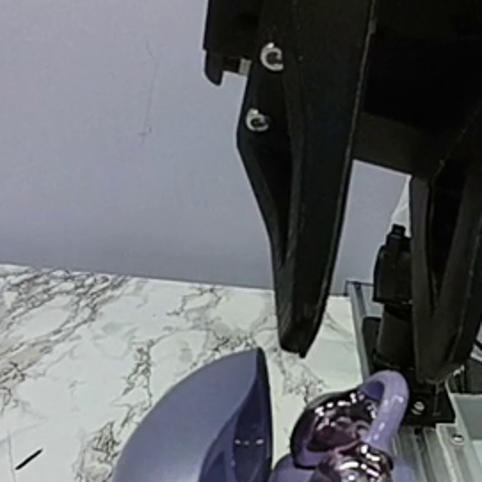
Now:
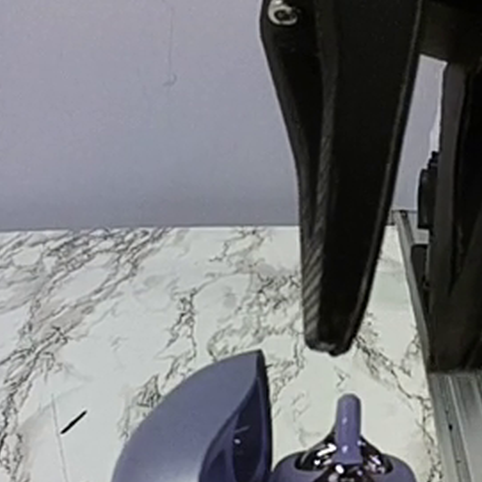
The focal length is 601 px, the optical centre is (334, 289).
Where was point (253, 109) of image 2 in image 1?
[223, 169]
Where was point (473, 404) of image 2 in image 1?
[417, 472]
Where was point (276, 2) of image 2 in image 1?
moved
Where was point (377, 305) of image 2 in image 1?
[329, 372]
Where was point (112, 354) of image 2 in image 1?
[69, 397]
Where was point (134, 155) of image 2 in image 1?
[101, 201]
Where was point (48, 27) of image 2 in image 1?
[34, 63]
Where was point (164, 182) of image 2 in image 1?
[128, 231]
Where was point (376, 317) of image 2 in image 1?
[327, 384]
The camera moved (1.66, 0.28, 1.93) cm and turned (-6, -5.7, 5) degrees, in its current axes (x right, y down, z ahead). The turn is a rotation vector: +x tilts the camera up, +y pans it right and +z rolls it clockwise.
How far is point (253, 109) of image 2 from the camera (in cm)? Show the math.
Same point in image 1: (223, 169)
Lens distortion: too large to triangulate
Depth by eye: about 70.5 cm
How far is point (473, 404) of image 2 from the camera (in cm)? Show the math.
Same point in image 1: (417, 472)
Lens distortion: too large to triangulate
Depth by eye: about 43.5 cm
